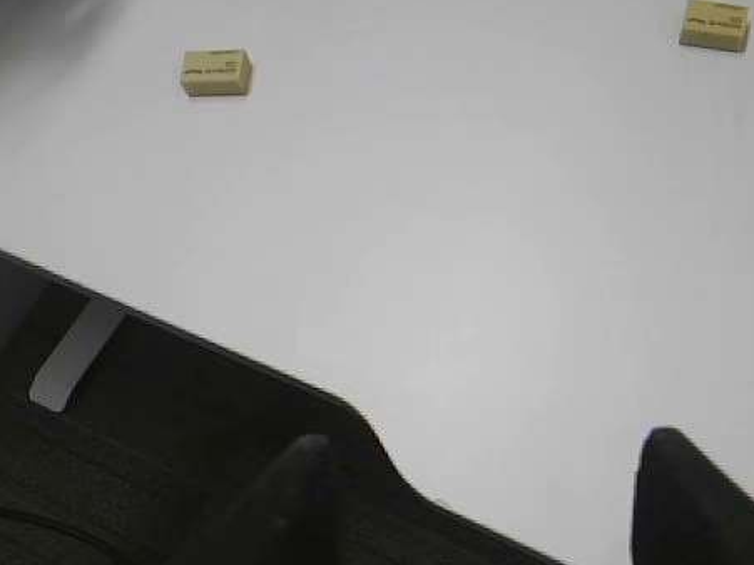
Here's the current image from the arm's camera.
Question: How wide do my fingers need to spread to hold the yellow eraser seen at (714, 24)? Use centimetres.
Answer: Looks like 3.2 cm.

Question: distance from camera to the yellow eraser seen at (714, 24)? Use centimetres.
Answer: Approximately 41.8 cm.

